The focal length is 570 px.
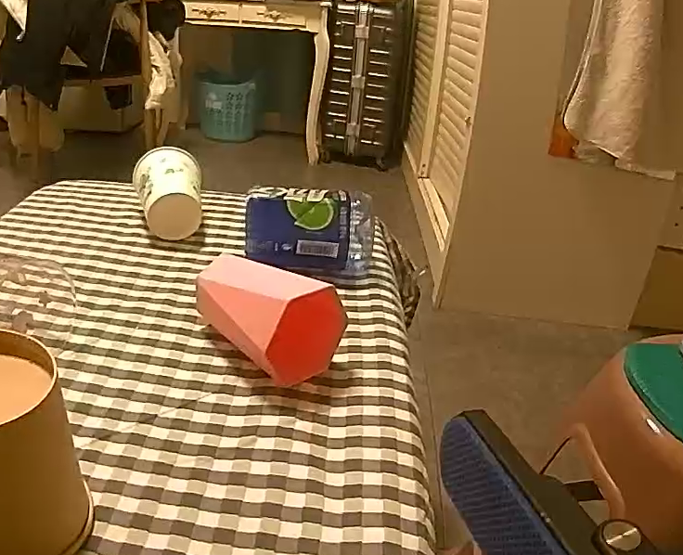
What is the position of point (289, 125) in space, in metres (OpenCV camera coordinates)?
(-0.238, -0.740, 2.733)

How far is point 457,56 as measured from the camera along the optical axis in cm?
170.1

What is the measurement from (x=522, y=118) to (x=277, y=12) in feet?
4.450

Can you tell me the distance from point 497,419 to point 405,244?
0.821m

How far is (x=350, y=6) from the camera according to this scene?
2.199 meters

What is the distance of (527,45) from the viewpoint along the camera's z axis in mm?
1191

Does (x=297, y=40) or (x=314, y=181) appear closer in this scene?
(x=314, y=181)

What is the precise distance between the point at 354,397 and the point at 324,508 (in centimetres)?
9.2

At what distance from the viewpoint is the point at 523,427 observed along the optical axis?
3.724ft

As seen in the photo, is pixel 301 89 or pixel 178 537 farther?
pixel 301 89

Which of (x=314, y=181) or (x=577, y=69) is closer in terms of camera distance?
(x=577, y=69)

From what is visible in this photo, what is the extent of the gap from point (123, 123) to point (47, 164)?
1.529ft

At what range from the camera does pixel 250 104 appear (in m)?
2.559

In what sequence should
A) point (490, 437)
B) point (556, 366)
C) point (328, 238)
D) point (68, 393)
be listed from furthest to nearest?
point (556, 366), point (328, 238), point (68, 393), point (490, 437)

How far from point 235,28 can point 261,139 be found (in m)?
0.566

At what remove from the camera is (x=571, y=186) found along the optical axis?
1.344m

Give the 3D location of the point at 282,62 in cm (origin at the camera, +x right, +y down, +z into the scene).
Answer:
(-25.2, -101.6, 258.2)

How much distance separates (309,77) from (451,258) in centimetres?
149.8

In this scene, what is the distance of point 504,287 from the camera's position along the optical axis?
1491mm

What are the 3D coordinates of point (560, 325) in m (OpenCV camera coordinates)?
(0.620, 0.136, 1.526)

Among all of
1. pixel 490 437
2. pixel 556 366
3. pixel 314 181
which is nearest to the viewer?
pixel 490 437

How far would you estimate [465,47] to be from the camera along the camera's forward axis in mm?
1576

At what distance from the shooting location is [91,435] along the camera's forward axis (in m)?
0.292
